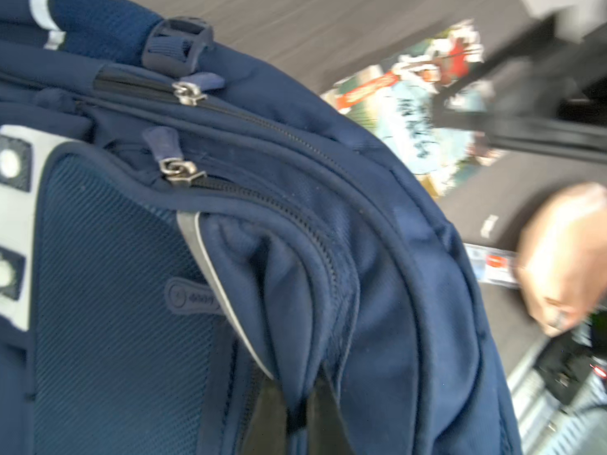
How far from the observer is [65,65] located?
135 millimetres

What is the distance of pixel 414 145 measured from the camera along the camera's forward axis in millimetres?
351

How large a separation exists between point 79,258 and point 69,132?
0.178 ft

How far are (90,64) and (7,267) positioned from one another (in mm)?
104

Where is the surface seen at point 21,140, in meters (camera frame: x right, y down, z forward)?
(-0.134, -0.038, 0.124)

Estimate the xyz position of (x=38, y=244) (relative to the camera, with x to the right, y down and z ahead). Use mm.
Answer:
(-124, 7, 123)

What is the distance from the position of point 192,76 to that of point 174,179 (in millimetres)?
65

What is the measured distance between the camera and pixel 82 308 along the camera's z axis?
0.119 meters

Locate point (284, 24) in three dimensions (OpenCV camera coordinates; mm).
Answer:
(-23, -227, 323)

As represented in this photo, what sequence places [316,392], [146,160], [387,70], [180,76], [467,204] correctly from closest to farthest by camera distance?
1. [316,392]
2. [146,160]
3. [180,76]
4. [387,70]
5. [467,204]

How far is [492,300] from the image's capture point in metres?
0.367

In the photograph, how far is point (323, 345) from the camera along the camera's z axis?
8.0cm

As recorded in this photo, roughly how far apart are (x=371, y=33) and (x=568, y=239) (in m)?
0.357

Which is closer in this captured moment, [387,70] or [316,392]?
[316,392]

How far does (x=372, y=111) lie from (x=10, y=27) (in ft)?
1.018

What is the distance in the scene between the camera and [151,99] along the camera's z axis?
4.96 inches

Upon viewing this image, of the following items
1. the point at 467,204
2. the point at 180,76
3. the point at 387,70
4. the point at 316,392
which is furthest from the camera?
the point at 467,204

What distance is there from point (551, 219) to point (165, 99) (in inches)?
18.03

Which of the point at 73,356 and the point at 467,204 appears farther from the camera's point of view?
the point at 467,204

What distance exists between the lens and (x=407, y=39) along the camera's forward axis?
368 millimetres

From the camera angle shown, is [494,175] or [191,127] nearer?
[191,127]

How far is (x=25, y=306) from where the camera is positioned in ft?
0.438

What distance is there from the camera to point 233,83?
15.2 centimetres
